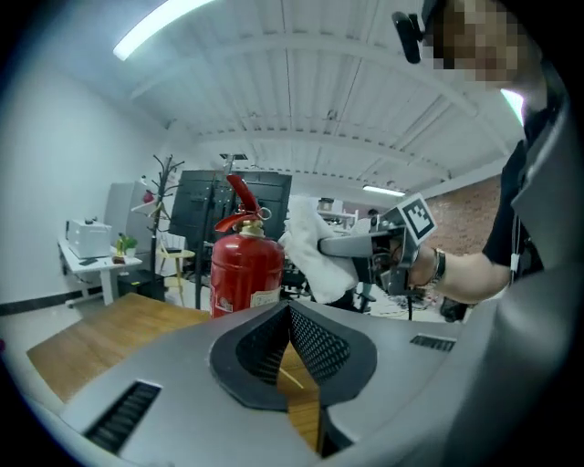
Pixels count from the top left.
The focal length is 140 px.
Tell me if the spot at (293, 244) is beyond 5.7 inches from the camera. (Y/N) Y
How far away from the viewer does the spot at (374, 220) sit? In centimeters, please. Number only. 23.3
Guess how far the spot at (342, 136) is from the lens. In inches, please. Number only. 77.9
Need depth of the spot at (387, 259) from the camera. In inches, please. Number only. 7.1
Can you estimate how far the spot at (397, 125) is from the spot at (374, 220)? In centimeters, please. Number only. 236.8
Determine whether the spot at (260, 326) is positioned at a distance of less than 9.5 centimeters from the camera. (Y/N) Y
